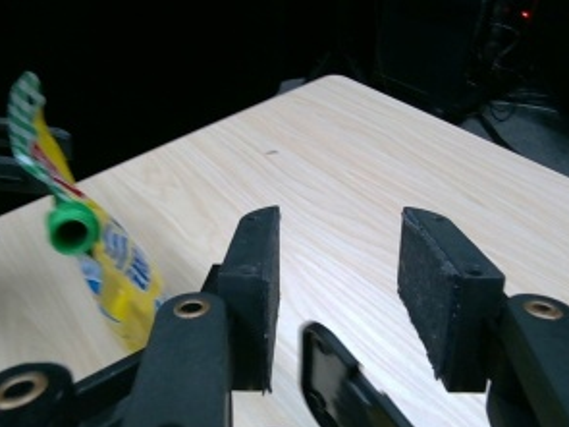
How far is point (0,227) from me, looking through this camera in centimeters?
45.3 centimeters.
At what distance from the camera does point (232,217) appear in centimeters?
44.2 centimeters.
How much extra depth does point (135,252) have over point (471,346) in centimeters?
16.5 centimeters.
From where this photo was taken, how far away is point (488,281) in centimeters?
7.1 centimeters.
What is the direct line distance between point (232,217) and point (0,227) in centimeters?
24.5 centimeters.
